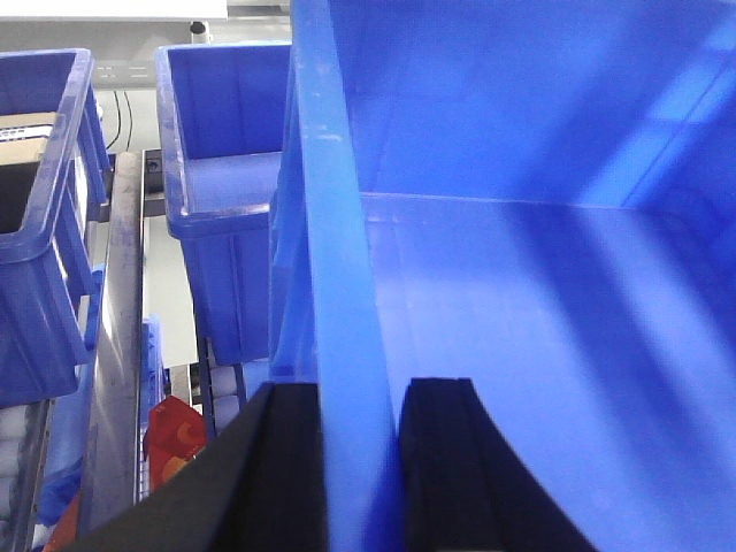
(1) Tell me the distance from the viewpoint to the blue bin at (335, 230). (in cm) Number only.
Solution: 15.0
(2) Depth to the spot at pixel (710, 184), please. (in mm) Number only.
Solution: 380
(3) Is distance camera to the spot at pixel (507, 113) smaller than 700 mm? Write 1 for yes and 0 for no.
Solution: 1
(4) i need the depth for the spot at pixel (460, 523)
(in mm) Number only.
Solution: 71
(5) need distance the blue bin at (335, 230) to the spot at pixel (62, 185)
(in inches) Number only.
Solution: 15.7
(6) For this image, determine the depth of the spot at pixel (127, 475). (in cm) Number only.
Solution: 42.8
